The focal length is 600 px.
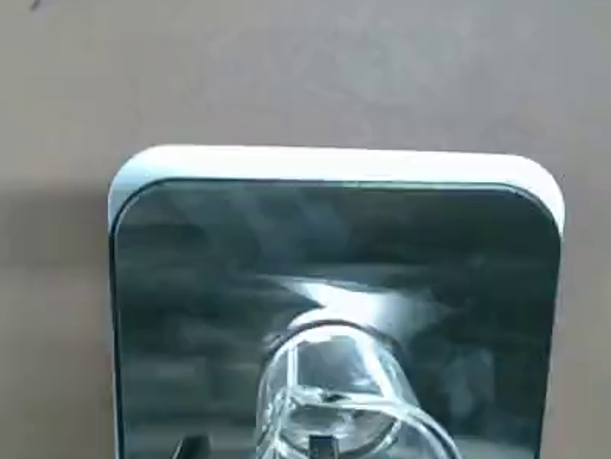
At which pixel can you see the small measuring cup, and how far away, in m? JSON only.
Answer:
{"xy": [341, 419], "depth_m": 0.166}

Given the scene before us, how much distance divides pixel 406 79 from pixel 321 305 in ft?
0.27

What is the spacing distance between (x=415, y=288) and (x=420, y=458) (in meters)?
0.05

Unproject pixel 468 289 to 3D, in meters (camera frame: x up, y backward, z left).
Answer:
(-0.019, -0.189, -0.051)

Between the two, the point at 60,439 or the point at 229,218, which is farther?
the point at 60,439

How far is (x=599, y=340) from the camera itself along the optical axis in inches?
8.68

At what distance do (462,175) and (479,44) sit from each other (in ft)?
0.17

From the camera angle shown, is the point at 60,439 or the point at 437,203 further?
the point at 60,439

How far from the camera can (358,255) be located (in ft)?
0.61

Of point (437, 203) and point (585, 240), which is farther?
point (585, 240)

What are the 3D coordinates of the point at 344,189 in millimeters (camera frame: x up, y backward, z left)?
(12, -184, -12)

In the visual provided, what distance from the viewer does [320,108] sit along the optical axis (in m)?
0.20

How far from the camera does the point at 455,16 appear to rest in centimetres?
20.2

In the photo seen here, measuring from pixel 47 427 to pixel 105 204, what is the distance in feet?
0.29

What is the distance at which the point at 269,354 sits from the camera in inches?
7.46

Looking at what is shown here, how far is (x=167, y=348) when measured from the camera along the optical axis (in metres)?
0.19

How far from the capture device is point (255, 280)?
0.615ft

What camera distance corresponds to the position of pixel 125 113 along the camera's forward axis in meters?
0.20
